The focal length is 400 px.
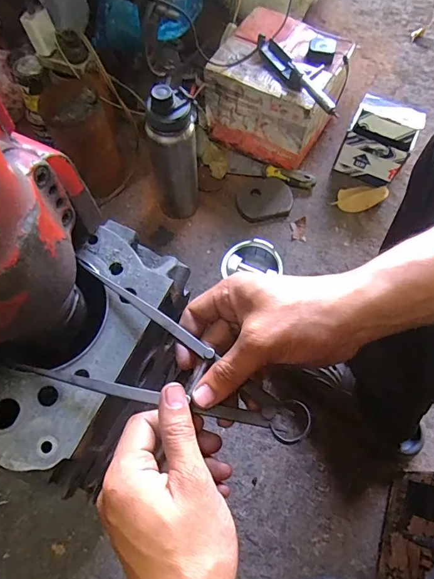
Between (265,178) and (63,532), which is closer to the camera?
(63,532)

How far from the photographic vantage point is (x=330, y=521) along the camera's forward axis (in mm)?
603

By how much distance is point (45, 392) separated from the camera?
0.30m

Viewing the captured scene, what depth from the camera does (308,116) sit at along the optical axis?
710mm

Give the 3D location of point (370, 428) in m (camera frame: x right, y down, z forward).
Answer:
(0.241, 0.218, 0.633)

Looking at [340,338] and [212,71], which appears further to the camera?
[212,71]

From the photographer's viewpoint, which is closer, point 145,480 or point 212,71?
point 145,480

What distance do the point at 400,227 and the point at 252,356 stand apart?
0.789 ft

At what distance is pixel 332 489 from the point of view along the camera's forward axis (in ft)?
2.04

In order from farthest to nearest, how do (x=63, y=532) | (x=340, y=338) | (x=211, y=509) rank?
(x=63, y=532) > (x=340, y=338) > (x=211, y=509)

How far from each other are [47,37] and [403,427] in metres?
0.88

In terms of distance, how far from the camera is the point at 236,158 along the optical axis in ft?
2.79

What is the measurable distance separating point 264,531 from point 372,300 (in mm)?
492

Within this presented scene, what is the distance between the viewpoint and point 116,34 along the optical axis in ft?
2.81

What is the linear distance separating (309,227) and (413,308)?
1.812 feet

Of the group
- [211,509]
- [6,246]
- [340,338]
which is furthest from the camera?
[340,338]

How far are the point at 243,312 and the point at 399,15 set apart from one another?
1184mm

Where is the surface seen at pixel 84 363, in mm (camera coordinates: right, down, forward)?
(-101, 56, 306)

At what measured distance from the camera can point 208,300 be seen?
295mm

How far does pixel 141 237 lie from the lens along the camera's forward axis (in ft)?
2.65

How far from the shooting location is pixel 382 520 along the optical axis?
0.60 meters

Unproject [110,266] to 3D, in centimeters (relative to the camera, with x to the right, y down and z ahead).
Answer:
(-9.0, -1.9, 33.9)

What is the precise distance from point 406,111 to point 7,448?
0.81 m
